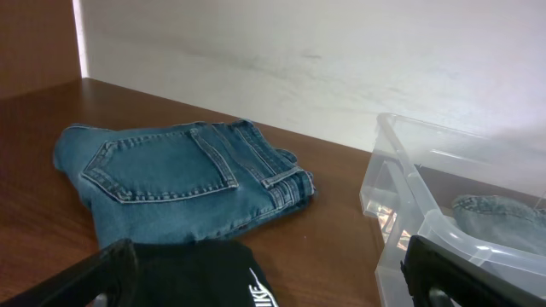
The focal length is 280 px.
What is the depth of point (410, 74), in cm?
53.8
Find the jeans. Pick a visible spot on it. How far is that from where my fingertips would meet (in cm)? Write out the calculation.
Where the fingertips would meet: pixel (271, 252), depth ≈ 9.5 cm
Jeans: pixel (181, 183), depth ≈ 31.1 cm
Ahead = object depth - fingertip depth = 31.1 - 9.5 = 21.6 cm
Right of the fingertips ≈ -10.3 cm
Down from the fingertips ≈ -0.1 cm
Total distance = √(ahead² + right² + down²) = √(21.6² + (-10.3)² + (-0.1)²) = 23.9 cm
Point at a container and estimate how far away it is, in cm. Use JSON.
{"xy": [437, 163], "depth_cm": 42.6}
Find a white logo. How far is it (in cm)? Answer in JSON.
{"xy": [260, 293], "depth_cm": 23.8}
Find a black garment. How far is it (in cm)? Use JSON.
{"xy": [203, 274], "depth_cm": 24.4}
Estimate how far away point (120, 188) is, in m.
0.276
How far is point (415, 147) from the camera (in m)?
0.415
